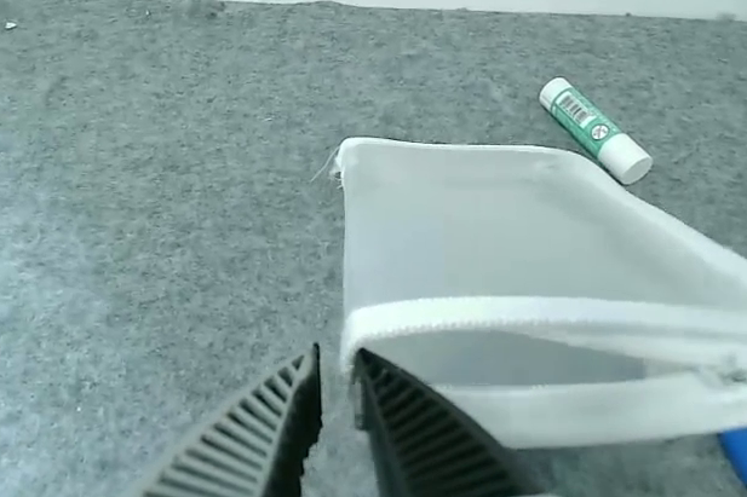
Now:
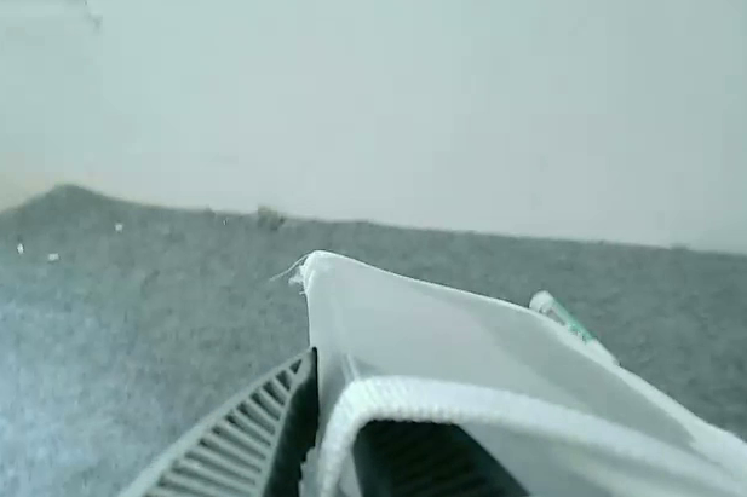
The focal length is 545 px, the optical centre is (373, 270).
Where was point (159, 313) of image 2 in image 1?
[69, 130]
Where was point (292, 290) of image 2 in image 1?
[239, 94]
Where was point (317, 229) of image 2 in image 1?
[268, 15]
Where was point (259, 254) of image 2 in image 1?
[194, 49]
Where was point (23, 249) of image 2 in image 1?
out of view
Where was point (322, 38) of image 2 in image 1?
out of view
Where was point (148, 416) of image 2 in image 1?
[65, 257]
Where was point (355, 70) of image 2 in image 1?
out of view
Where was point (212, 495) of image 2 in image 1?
on the gripper
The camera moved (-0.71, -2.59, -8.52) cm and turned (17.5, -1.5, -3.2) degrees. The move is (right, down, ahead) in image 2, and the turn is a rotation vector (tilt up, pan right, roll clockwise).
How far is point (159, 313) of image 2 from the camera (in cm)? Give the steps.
Match in image 1: (69, 130)
Lens distortion: small
Without the rotation = (69, 130) rotated by (-17.5, 1.5, 3.2) degrees = (101, 285)
Shift in x = 101 - 159 = -58 px
Pixels from centre = 101 - 373 = -272 px
Depth = (focal length * move right - pixels from centre * move ahead) / shift = (545 * (-0.71) - (-272) * (-8.52)) / (-58) = (-386.95 - 2317.44) / (-58) = -2704.39 / (-58) = 46.6 cm
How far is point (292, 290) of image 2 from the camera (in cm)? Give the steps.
Match in image 1: (239, 94)
Lens distortion: small
Without the rotation = (239, 94) rotated by (-17.5, 1.5, 3.2) degrees = (265, 260)
Shift in y = 260 - 290 = -30 px
Pixels from centre = 260 - 270 = -10 px
Depth = (focal length * move down - pixels from centre * move ahead) / shift = (545 * (-2.59) - (-10) * (-8.52)) / (-30) = (-1411.55 - 85.2) / (-30) = -1496.75 / (-30) = 49.9 cm
